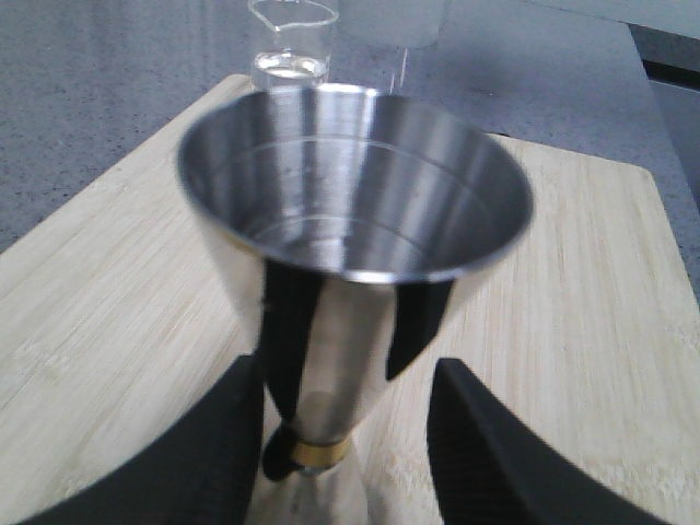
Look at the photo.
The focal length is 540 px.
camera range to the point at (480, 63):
49.9 cm.
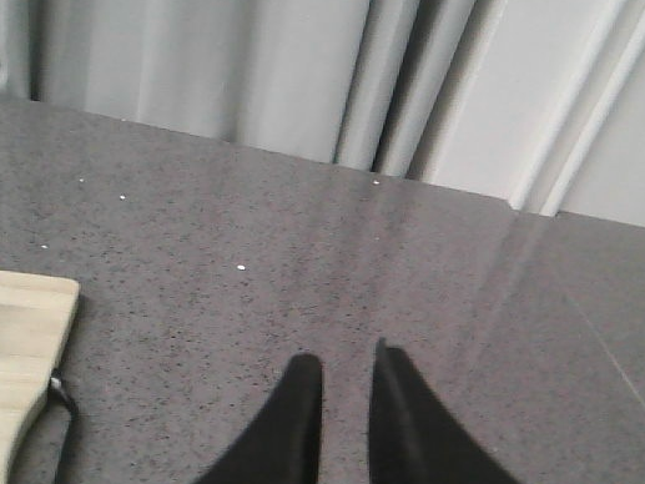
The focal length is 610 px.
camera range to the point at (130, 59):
68.8 cm.
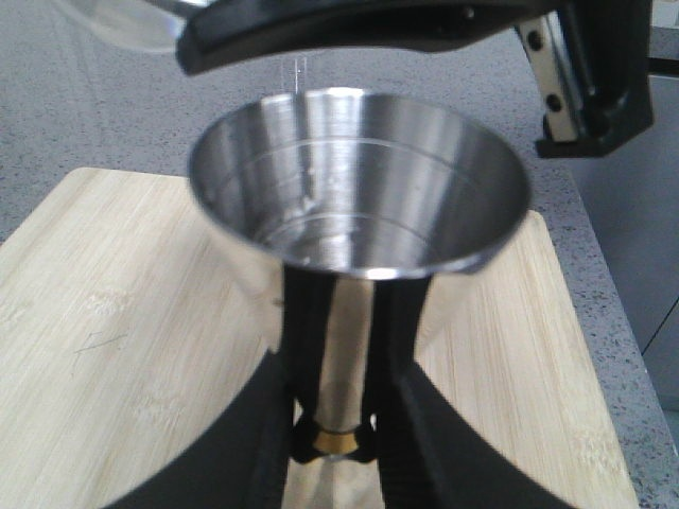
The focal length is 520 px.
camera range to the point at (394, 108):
8.8 cm.
